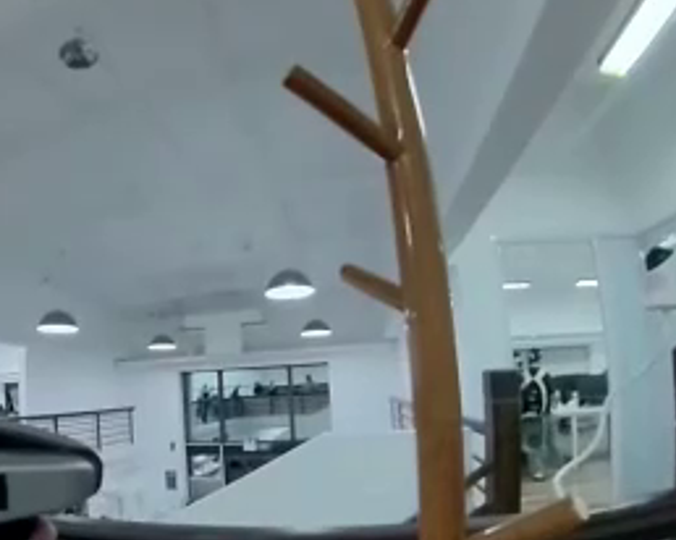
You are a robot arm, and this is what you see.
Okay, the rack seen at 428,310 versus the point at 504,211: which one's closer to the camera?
The rack seen at 428,310
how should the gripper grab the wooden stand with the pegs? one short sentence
Close the jaws around the upright post between pegs, and move slowly so it doesn't tip.
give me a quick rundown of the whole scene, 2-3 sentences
A glossy brown wooden post with angled pegs stands up close in a bright, white-walled indoor space. Behind it are dome-shaped pendant lamps, a dark-framed window and some railings. Part of a grey, rounded object shows at the lower left edge.
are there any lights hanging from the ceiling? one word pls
Yes
